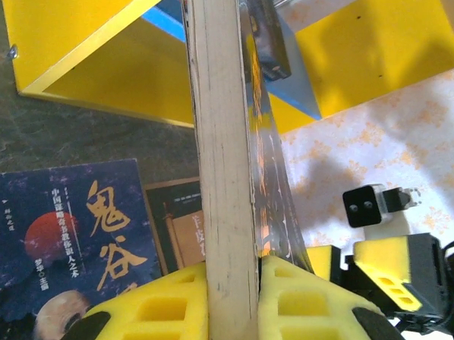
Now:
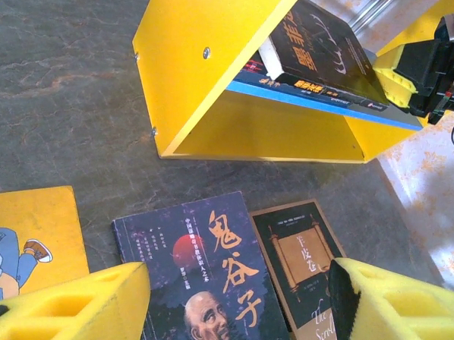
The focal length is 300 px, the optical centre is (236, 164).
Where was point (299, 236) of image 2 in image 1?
[195, 216]
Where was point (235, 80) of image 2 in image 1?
[158, 7]
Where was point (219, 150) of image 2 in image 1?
[112, 100]
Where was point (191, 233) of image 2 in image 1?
[59, 210]
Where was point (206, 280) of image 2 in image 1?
[75, 275]
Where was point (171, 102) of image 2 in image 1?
[47, 14]
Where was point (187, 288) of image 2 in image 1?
[44, 288]
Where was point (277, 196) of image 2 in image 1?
[176, 168]
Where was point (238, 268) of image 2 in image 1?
[121, 256]
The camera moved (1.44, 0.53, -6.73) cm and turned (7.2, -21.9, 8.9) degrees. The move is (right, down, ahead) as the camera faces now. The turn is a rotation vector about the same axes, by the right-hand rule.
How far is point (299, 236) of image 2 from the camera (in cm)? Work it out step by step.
Match in image 1: (195, 216)
Lens distortion: small
Corrected for the turn = (195, 216) rotated by (-7.2, 21.9, -8.9) degrees = (324, 255)
Parallax in x = 324 - 299 = 25 px
Pixels from centre = 324 - 236 = 88 px
Depth = (focal length * move right - pixels from centre * move ahead) / parallax = (300 * 1.44 - 88 * (-6.73)) / 25 = (432 - (-592.24)) / 25 = 1024.24 / 25 = 41.0 cm
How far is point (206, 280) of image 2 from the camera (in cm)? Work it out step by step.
Match in image 1: (75, 275)
Lens distortion: small
Corrected for the turn = (75, 275) rotated by (-7.2, 21.9, -8.9) degrees = (218, 320)
Parallax in y = 320 - 280 = 40 px
Pixels from centre = 320 - 164 = 156 px
Depth = (focal length * move down - pixels from centre * move ahead) / parallax = (300 * 0.53 - 156 * (-6.73)) / 40 = (159 - (-1049.88)) / 40 = 1208.88 / 40 = 30.2 cm
